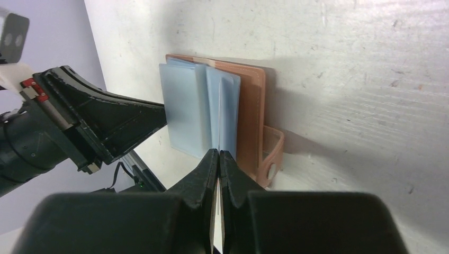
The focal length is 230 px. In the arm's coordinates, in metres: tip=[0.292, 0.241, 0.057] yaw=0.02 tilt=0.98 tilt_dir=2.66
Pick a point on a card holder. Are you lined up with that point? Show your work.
Card holder: pixel (254, 133)
Where the gripper would land, going straight down: (262, 136)
Offset right in the image ≈ -0.006 m
Offset up in the image ≈ 0.000 m
Image right, in the arm's axes = (cos(yaw), sin(yaw)) = (cos(0.02), sin(0.02)) = (1.000, 0.020)
Image up, in the arm's axes = (-sin(yaw), cos(yaw)) = (-0.020, 1.000)
Move = offset right × image right + offset up × image up = -0.006 × (1.000, 0.020) + 0.000 × (-0.020, 1.000) = (-0.006, 0.000) m
New position = tip + move = (0.292, 0.241) + (-0.006, 0.000) = (0.286, 0.241) m
Length of the move = √((-0.006)² + 0.000²) = 0.006 m
Lined up (within 0.02 m)? 0.006 < 0.02, so yes
